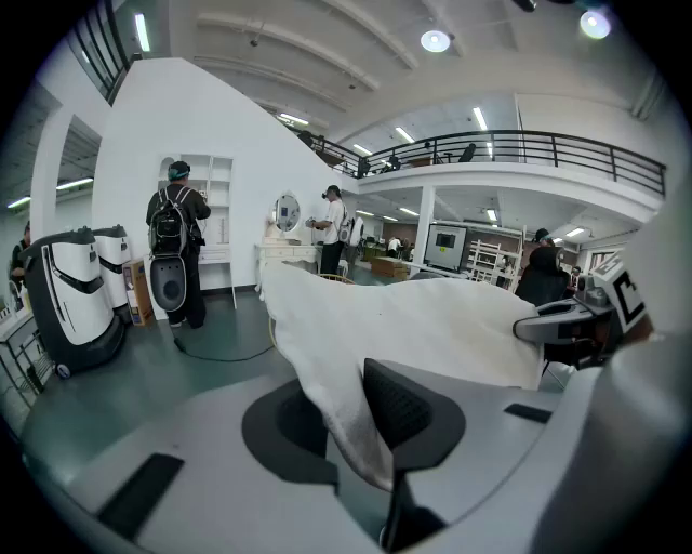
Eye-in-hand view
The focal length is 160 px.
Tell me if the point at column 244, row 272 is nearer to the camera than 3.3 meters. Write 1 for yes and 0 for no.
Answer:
1
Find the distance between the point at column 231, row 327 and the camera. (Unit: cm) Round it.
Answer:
145
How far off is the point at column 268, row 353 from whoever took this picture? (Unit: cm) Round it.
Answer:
123
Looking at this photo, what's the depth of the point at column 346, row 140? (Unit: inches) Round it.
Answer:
219
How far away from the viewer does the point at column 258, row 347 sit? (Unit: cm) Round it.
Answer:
126
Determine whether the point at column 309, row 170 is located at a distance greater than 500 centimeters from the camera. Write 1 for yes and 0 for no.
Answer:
0
